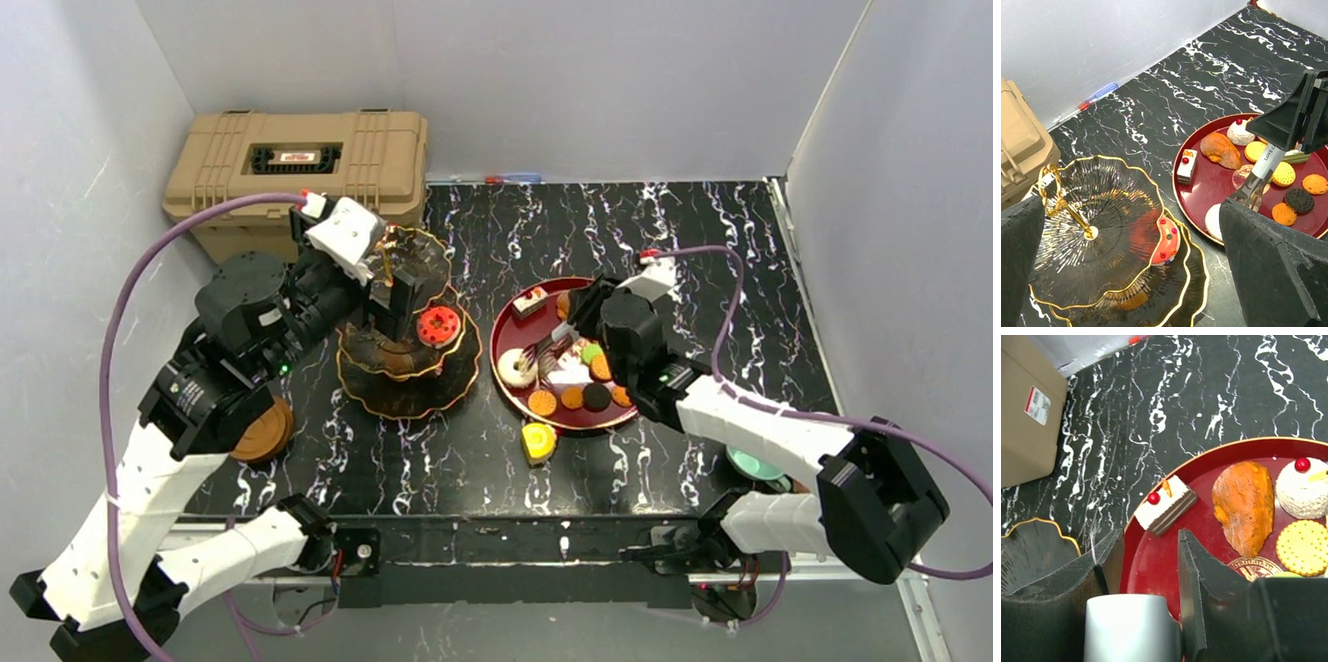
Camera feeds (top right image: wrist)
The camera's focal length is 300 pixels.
end effector tip to the stand at pixel (1111, 225) distance ... 7 inches
the silver utensil at pixel (1261, 178) lateral side relative to the gripper ... right
gripper advance needed to reach the silver utensil at pixel (1261, 178) ... 7 inches
